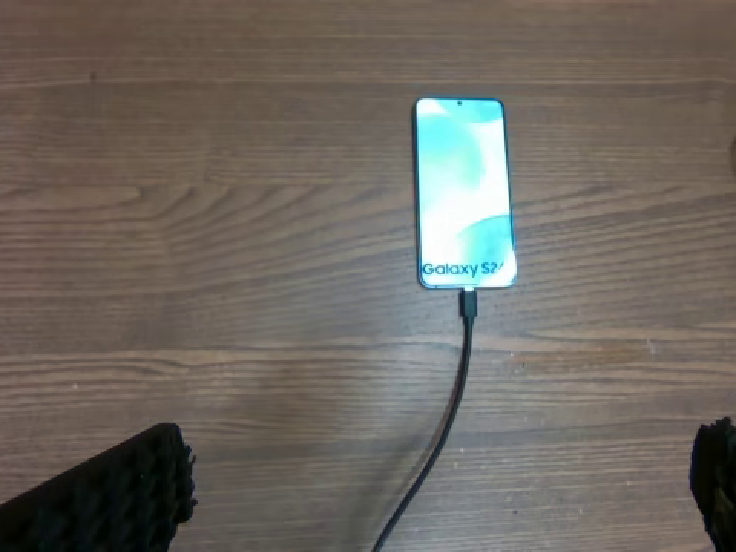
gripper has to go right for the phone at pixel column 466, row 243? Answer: yes
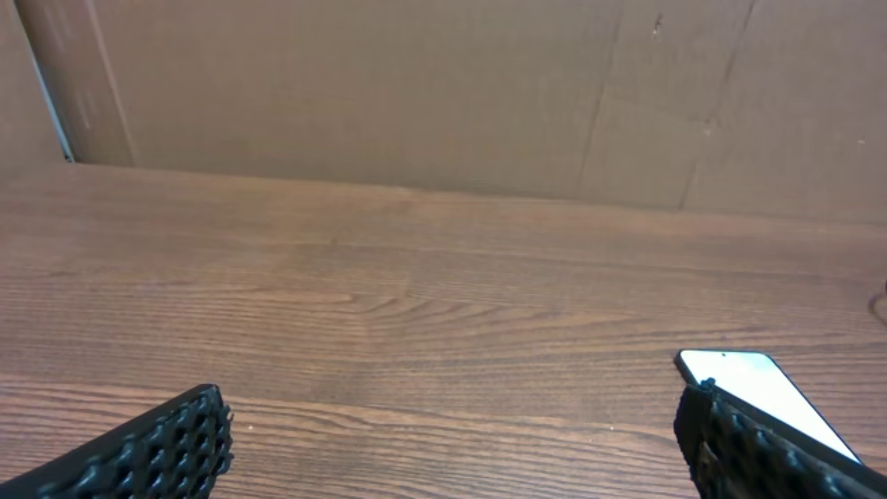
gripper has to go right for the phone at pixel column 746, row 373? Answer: yes
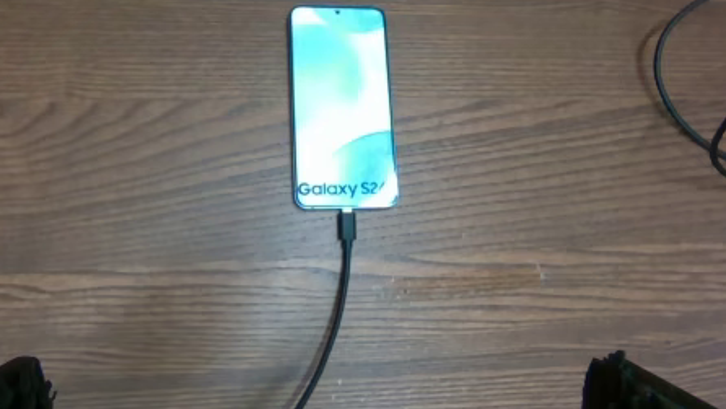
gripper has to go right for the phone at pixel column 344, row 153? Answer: yes
